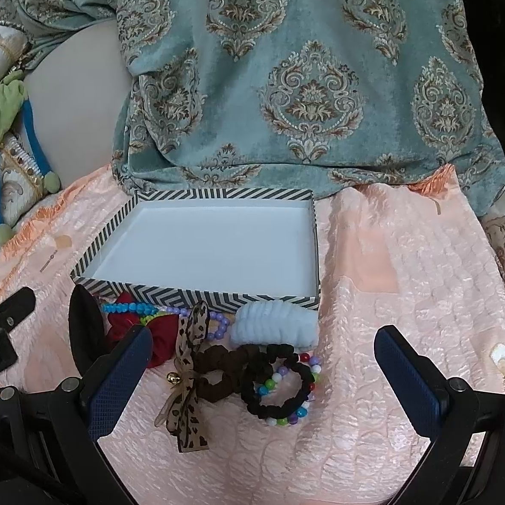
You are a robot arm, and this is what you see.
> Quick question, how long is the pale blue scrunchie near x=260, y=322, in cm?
8.0 cm
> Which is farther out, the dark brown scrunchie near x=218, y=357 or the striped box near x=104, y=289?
The striped box
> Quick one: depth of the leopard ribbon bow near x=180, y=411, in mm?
188 mm
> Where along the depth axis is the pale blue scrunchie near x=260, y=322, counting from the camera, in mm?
238 mm
